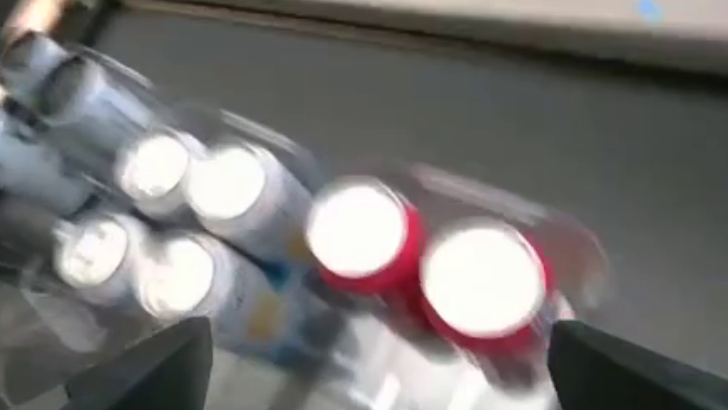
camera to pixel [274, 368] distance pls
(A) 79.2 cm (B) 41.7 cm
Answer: (B) 41.7 cm
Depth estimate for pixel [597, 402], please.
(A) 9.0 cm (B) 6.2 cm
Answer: (A) 9.0 cm
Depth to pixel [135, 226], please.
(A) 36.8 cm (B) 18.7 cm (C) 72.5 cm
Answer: (A) 36.8 cm
